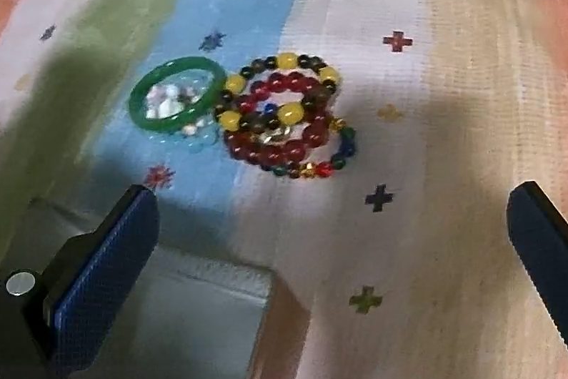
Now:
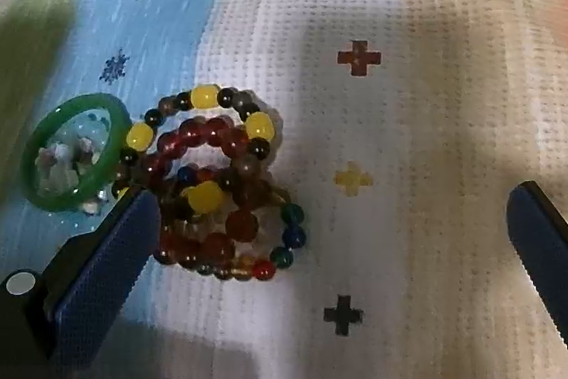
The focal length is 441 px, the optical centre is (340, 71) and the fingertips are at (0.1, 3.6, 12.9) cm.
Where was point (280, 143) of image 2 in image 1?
[340, 91]
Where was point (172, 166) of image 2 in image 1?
[259, 105]
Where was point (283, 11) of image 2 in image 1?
[345, 10]
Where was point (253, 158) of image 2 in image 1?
[323, 95]
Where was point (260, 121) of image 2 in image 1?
[329, 72]
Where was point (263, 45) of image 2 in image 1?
[331, 30]
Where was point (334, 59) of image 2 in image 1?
[380, 41]
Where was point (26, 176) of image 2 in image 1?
[131, 110]
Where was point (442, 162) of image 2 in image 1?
[451, 108]
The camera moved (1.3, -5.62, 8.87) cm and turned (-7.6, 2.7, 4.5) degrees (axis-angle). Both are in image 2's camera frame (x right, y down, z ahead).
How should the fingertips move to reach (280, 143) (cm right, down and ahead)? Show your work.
In image 1: (340, 91)
Lens distortion: small
Corrected for the turn = (340, 91) rotated by (7.6, -2.7, -4.5) degrees = (318, 33)
Parallax in y = 33 - 143 = -110 px
Pixels from centre = 33 - 71 = -38 px
Depth = (focal length * move down - pixels from centre * move ahead) / parallax = (441 * (-5.62) - (-38) * 8.87) / (-110) = (-2478.42 - (-337.06)) / (-110) = -2141.36 / (-110) = 19.5 cm
Right of the camera = (x - centre x) * depth / focal length = (280 - 340) * 19.5 / 441 = -2.7 cm
Down from the camera = (y - centre y) * depth / focal length = (143 - 71) * 19.5 / 441 = 3.2 cm
Offset = (right, down, depth) - fingertips = (-2.7, 3.2, 19.5) - (0.1, 3.6, 12.9) = (-2.8, -0.4, 6.6) cm
Would closing now pinch that exact spot? no
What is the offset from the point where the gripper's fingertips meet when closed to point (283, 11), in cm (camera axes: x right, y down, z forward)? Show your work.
In image 1: (345, 10)
Lens distortion: small
Corrected for the turn = (345, 10) rotated by (7.6, -2.7, -4.5) degrees = (317, -51)
Parallax in y = -51 - 11 = -62 px
Pixels from centre = -51 - 71 = -122 px
Depth = (focal length * move down - pixels from centre * move ahead) / parallax = (441 * (-5.62) - (-122) * 8.87) / (-62) = (-2478.42 - (-1082.14)) / (-62) = -1396.28 / (-62) = 22.5 cm
Right of the camera = (x - centre x) * depth / focal length = (283 - 340) * 22.5 / 441 = -2.9 cm
Down from the camera = (y - centre y) * depth / focal length = (11 - 71) * 22.5 / 441 = -3.1 cm
Offset = (right, down, depth) - fingertips = (-2.9, -3.1, 22.5) - (0.1, 3.6, 12.9) = (-3.0, -6.7, 9.6) cm
Would closing now pinch that exact spot? no
